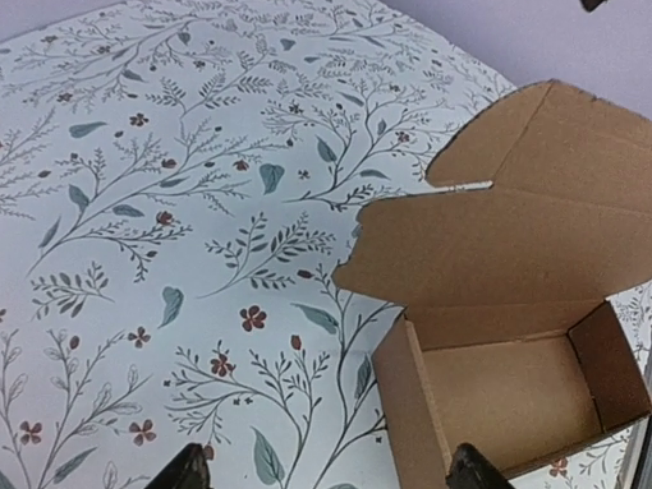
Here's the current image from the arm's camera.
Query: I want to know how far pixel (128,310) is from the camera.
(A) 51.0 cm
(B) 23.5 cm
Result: B
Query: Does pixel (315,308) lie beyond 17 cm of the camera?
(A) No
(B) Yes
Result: B
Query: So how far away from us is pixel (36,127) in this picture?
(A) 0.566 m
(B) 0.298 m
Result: B
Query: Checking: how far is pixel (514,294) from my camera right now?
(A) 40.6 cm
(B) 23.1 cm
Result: B
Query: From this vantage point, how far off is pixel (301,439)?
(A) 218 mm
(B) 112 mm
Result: A
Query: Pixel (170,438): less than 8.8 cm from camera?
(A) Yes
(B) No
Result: B
